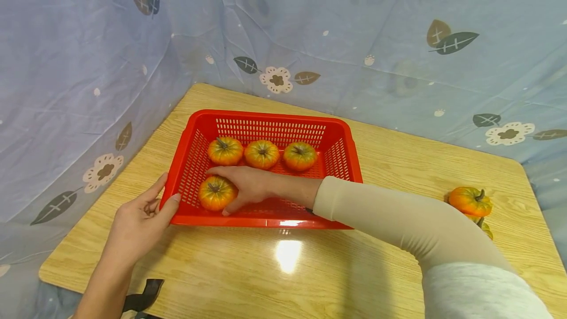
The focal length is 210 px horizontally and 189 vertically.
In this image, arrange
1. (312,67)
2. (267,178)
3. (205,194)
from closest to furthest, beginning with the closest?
(267,178) → (205,194) → (312,67)

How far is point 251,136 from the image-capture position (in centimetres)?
49.6

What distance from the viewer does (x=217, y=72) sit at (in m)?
0.593

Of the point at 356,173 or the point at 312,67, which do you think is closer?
the point at 356,173

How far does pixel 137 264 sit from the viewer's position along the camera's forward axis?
0.373 metres

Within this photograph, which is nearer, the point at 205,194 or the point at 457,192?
the point at 205,194

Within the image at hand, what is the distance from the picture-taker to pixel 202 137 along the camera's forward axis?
1.483 feet

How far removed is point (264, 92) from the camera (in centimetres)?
61.2

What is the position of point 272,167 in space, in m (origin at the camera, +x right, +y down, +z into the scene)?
(-0.024, 0.021, 0.496)

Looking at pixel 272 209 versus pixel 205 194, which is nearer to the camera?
pixel 205 194

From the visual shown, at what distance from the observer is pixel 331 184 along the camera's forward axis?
302mm

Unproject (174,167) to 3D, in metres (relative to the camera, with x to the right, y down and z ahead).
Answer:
(-0.193, 0.016, 0.368)

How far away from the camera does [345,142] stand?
43.7 centimetres

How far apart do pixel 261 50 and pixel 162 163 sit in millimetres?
383

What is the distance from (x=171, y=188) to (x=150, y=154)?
0.207 metres

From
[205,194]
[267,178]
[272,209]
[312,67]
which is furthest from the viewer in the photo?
[312,67]

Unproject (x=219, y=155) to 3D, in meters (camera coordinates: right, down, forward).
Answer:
(-0.137, -0.010, 0.449)

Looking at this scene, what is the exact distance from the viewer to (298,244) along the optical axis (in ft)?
1.369

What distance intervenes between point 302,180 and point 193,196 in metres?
0.224

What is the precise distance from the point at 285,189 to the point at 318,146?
0.224 m

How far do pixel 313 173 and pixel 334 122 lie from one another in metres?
0.144

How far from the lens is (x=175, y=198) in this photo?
33.8 centimetres

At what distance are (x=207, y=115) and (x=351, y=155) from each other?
0.319 m
